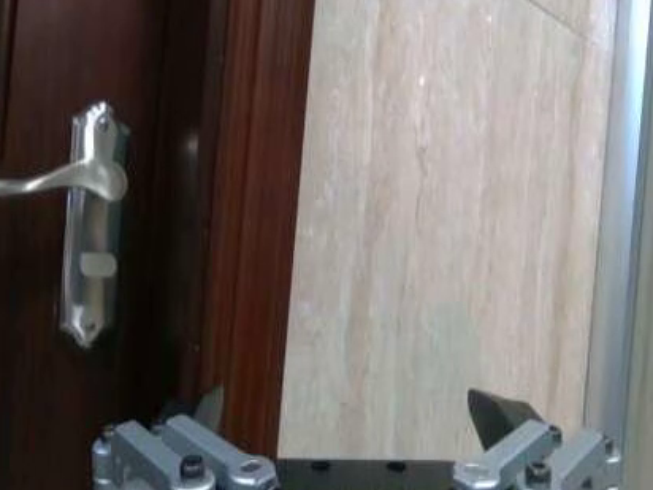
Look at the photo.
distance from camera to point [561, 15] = 633 millimeters
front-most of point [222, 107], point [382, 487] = Point [382, 487]
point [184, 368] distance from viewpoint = 421 millimeters
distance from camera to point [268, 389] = 413 millimeters
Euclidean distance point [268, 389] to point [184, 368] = 70 millimeters
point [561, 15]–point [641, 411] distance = 396 millimeters
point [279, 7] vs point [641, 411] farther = Point [641, 411]
